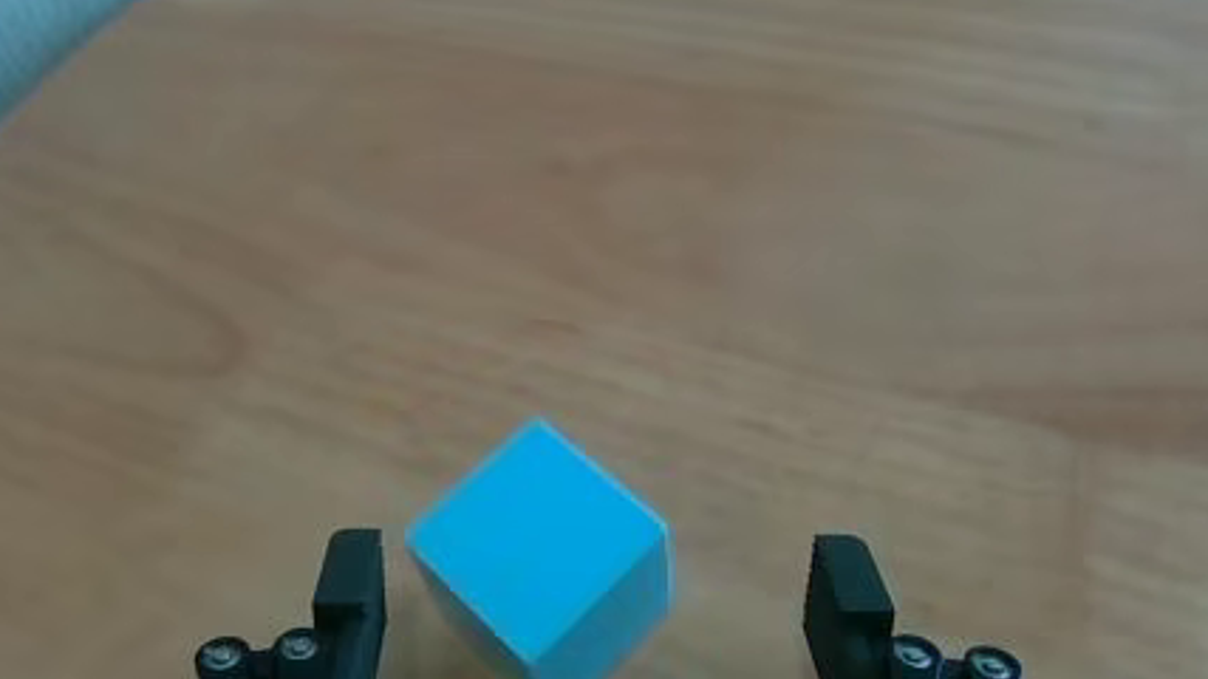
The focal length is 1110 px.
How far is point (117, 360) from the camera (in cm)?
24.8
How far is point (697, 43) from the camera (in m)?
0.290
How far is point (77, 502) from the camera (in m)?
0.226
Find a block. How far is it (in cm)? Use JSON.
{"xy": [544, 555], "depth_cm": 17.1}
